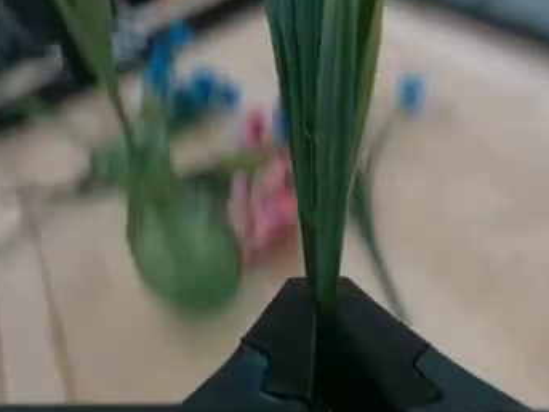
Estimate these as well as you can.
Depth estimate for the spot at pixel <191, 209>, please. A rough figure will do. 32 centimetres
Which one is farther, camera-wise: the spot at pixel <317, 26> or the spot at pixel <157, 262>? the spot at pixel <157, 262>
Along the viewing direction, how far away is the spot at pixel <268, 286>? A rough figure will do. 37 centimetres
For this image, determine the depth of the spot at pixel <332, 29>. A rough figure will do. 9 centimetres
